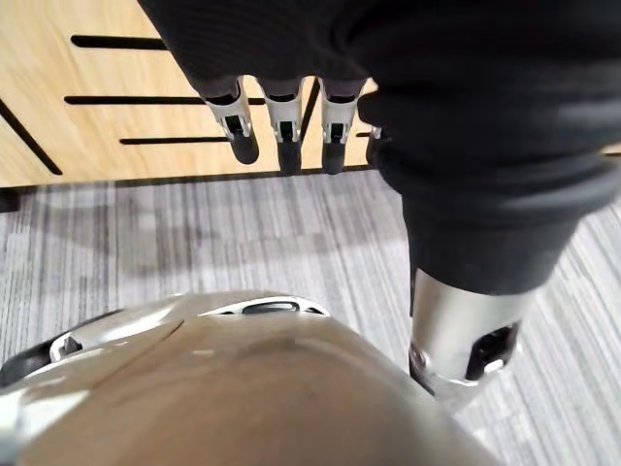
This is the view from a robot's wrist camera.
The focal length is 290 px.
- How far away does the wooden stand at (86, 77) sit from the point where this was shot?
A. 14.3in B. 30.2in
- A
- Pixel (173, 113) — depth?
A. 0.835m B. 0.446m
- B
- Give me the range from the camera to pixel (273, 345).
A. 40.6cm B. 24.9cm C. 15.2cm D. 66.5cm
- C
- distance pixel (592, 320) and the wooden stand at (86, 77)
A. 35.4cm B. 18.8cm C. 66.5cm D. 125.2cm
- D
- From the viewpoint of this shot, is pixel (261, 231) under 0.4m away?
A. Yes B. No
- B
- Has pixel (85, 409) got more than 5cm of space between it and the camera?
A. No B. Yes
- B
